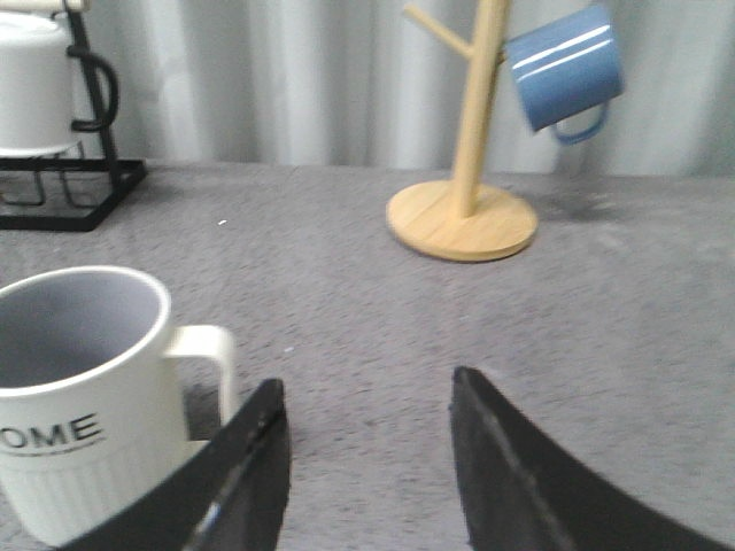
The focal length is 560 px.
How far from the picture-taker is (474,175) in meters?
0.461

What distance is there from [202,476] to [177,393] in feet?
0.589

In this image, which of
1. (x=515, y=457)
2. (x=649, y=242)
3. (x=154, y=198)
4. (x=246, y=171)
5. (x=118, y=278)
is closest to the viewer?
(x=515, y=457)

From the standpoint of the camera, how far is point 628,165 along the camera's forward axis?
623mm

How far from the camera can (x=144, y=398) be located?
8.59 inches

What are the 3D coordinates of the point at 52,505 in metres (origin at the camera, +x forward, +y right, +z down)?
(0.221, -0.121, 0.094)

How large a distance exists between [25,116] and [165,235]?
133 millimetres

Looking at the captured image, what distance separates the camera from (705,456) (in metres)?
0.286

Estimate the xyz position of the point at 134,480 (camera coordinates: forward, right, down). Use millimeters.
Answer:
(232, -93, 88)

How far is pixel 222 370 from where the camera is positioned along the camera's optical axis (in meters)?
0.232

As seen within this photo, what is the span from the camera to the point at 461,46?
0.410 metres

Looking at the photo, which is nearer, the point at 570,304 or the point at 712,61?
the point at 570,304

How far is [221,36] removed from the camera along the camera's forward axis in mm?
575

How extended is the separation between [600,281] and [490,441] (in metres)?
0.372

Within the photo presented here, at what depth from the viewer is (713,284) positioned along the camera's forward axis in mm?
421

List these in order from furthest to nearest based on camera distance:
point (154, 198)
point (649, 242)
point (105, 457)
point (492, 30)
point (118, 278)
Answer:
point (154, 198) > point (649, 242) > point (492, 30) > point (118, 278) > point (105, 457)

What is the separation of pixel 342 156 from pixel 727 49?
1.291ft

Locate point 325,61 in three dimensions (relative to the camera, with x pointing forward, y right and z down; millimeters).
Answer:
(569, -38, -202)

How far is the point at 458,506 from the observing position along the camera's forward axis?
26.0 centimetres

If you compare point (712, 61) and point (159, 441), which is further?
point (712, 61)

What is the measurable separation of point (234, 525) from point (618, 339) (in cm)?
34.4

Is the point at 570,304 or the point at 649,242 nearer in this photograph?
the point at 570,304

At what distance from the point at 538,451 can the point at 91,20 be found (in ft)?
2.049
